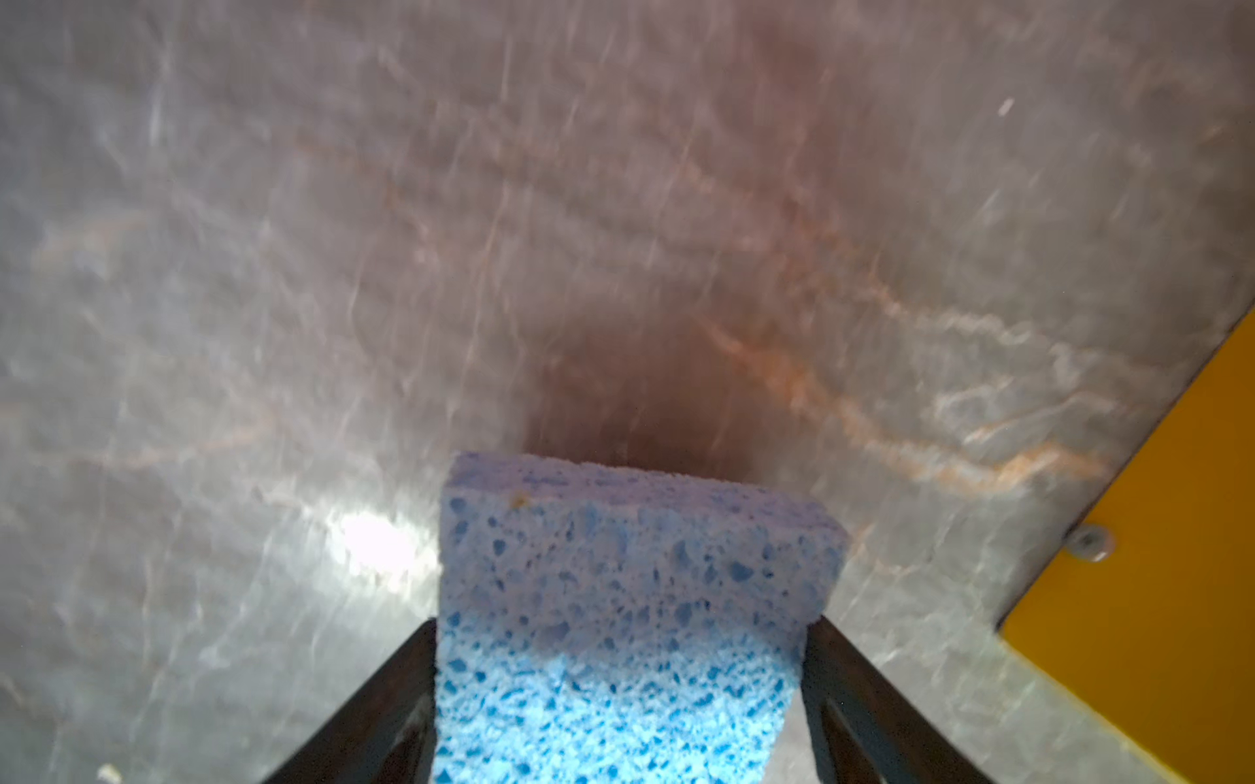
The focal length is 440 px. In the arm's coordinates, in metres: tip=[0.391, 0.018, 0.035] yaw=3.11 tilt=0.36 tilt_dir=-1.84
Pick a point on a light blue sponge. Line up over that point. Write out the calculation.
Light blue sponge: at (634, 592)
Where the gripper would land: (618, 644)
Gap right in the image: about 0.003 m
Gap up in the image: about 0.014 m
Image right, in the arm's axes = (cos(yaw), sin(yaw)) = (cos(3.11), sin(3.11)) = (-1.000, 0.032)
Image up, in the arm's axes = (-sin(yaw), cos(yaw)) = (-0.032, -1.000)
Move = gap right * image right + gap up * image up = 0.003 * (-1.000, 0.032) + 0.014 * (-0.032, -1.000) = (-0.003, -0.014) m
Target = tip + move = (0.391, 0.018) + (-0.003, -0.014) = (0.388, 0.004) m
Distance to move = sqrt((-0.003)^2 + (-0.014)^2) = 0.014 m
Already lined up (within 0.02 m)? 0.014 < 0.02, so yes
